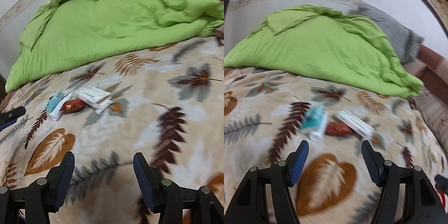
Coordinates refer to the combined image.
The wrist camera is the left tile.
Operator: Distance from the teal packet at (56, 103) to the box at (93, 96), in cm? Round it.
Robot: 12
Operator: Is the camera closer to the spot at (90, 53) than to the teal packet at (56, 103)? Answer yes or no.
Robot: no
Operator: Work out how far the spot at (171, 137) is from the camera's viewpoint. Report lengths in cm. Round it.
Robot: 23
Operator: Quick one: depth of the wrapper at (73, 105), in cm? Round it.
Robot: 36
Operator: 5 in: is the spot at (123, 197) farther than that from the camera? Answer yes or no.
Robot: yes
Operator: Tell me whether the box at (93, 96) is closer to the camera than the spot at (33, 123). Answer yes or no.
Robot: yes
